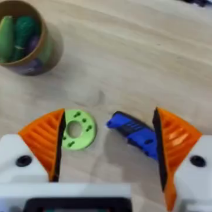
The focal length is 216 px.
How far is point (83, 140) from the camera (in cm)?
45.3
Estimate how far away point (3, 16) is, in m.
0.462
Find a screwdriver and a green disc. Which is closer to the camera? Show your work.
Screwdriver: pixel (133, 133), depth ≈ 43.1 cm
Green disc: pixel (75, 129), depth ≈ 47.7 cm
Compare the depths: 43.1 < 47.7
Answer: screwdriver
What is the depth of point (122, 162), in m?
0.460
